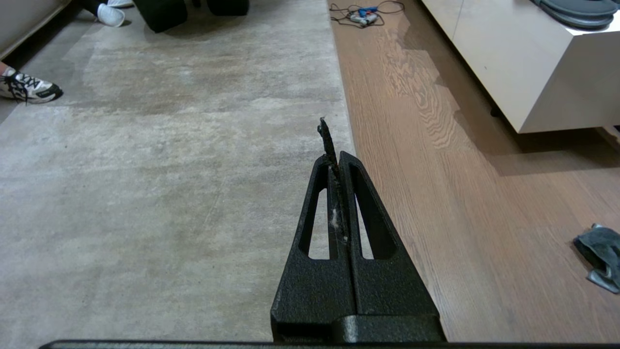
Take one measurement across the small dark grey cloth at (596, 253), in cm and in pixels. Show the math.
True span ≈ 14.3 cm
Opposite edges: (596, 224), (596, 283)
Span in pixels = 283 - 224 = 59 px
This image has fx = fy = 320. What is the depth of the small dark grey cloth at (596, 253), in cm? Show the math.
Depth = focal length · true span / span in pixels = 320 · 14.3 / 59 = 77.6 cm
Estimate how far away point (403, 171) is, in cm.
99.2
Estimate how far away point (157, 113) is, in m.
1.251
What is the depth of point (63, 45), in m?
1.699
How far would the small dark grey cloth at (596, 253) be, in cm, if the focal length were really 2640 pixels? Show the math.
Depth = focal length · true span / span in pixels = 2640 · 14.3 / 59 = 639.9 cm
